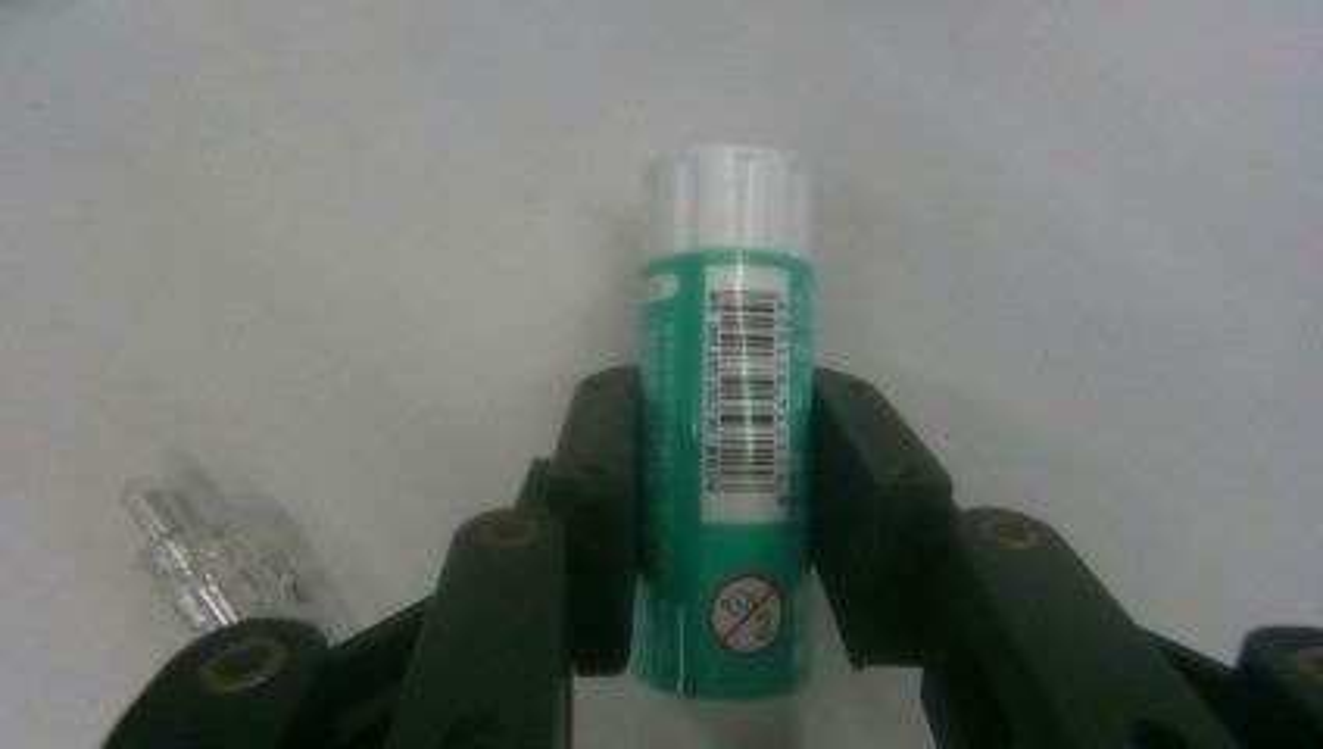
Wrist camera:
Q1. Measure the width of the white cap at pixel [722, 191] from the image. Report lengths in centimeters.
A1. 1.2

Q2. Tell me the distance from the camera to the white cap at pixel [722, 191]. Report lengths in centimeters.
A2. 7.6

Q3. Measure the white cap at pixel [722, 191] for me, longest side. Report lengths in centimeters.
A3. 2.0

